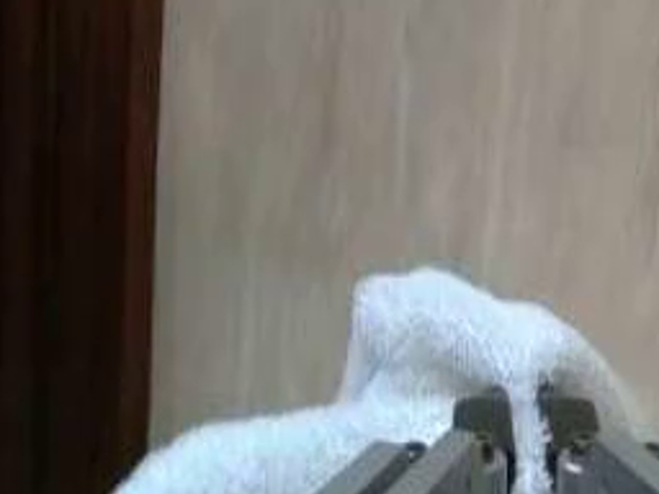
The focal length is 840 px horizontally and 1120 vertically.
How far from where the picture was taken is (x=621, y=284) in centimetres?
33.3

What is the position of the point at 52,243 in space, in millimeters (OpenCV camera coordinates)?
(-189, -4, 625)

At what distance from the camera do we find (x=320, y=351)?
1.361 ft

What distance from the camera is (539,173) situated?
34.5cm

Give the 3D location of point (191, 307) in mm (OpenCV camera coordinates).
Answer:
(-68, 22, 449)

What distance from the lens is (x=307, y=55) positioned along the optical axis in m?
0.39

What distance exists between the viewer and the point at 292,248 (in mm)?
414

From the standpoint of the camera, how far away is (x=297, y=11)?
1.292 ft

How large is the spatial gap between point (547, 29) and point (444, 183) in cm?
7.0

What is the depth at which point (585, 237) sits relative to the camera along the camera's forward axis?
0.34 meters

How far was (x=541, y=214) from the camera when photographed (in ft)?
1.14

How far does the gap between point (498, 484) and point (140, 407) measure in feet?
1.03

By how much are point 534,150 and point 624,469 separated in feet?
0.65

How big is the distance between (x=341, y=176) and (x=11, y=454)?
39.7 cm

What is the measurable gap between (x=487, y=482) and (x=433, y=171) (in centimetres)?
20.1

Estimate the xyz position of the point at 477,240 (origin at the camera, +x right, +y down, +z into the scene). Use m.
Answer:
(0.066, -0.002, 0.364)

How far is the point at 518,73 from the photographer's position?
0.34 metres

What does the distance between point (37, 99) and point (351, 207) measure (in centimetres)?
31.4
